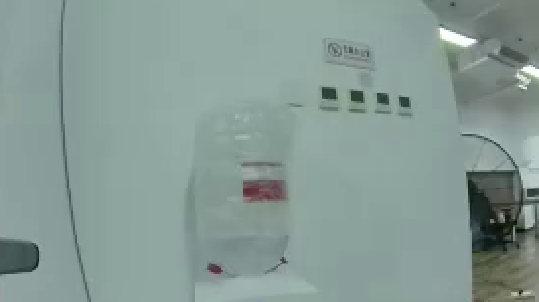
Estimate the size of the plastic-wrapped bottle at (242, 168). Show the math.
Physical size ≈ 43.7 cm
Endpoints: (239, 275), (245, 103)
Size in the image = √((245 − 239)² + (275 − 103)²) = 172 px
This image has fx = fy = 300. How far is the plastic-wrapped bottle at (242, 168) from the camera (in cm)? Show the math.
Depth = focal length × physical size / size in the image = 300 × 43.7 / 172 = 76.2 cm
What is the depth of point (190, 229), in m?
0.893
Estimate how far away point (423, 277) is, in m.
1.192
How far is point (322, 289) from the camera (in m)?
1.028
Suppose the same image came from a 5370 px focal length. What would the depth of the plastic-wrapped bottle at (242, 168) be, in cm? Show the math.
Depth = focal length × physical size / size in the image = 5370 × 43.7 / 172 = 1364.4 cm
